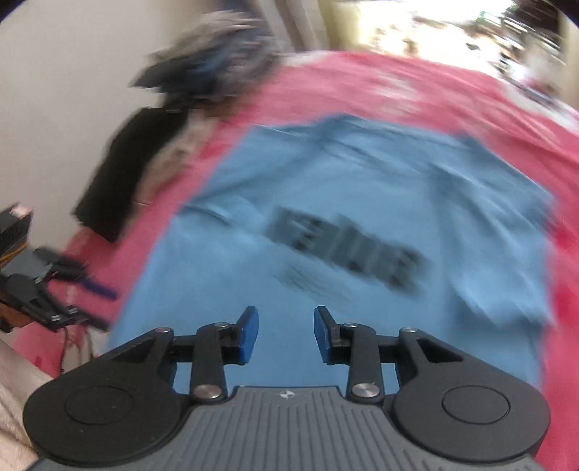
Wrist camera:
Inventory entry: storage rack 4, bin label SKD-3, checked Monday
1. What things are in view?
Blue shirt, pinkish-red cloth, pile of folded fabric, black grippers
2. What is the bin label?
SKD-3
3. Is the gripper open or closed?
Open
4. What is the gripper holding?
The gripper isn't holding anything.
5. Give me the depth of pixel (x=210, y=62). Answer in inches. Number only.
16.0
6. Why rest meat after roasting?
Resting helps the meat keep its juices when it is cut.
7. Which has the larger distance to the camera, pixel (x=73, y=191) or the shirt at (x=344, y=202)?
pixel (x=73, y=191)
